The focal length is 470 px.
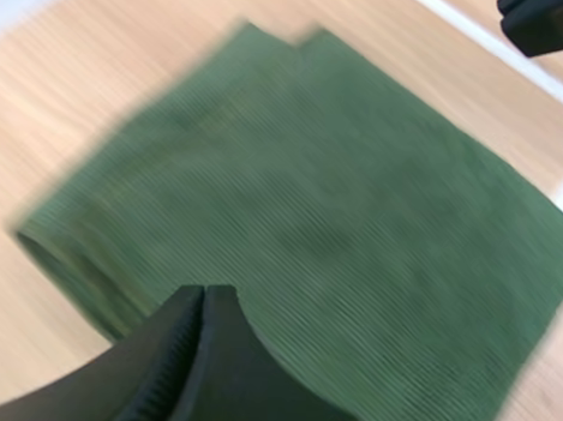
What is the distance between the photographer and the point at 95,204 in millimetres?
216

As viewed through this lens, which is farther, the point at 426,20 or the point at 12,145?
the point at 426,20

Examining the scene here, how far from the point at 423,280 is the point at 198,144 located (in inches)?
4.95

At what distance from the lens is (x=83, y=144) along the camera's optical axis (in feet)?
0.78

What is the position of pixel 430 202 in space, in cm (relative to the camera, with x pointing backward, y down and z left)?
(-23.6, -0.4, -7.4)

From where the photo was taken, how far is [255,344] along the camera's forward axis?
8.8 cm

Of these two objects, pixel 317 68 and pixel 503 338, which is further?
pixel 317 68

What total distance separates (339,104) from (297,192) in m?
0.06

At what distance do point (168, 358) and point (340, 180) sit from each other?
0.17 m

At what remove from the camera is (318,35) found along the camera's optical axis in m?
0.27

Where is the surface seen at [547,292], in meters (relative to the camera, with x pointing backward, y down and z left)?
(-0.226, 0.038, -0.125)

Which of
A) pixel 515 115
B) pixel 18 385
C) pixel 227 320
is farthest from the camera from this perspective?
pixel 515 115

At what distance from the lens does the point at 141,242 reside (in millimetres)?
209

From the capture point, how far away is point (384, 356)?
0.21 m

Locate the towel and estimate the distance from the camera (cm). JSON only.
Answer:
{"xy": [321, 226], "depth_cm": 22.4}

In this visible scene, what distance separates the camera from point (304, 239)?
22.1cm

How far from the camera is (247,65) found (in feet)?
0.83

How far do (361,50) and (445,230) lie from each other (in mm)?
121
